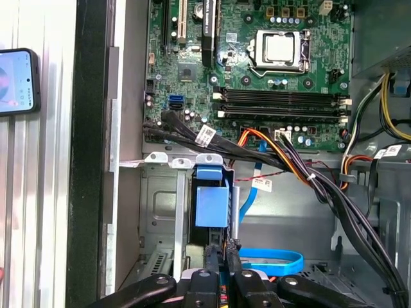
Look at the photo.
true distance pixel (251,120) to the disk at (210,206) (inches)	6
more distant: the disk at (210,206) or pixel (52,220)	pixel (52,220)
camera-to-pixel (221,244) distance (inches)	7
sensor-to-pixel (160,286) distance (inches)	4
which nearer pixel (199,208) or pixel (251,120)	pixel (199,208)
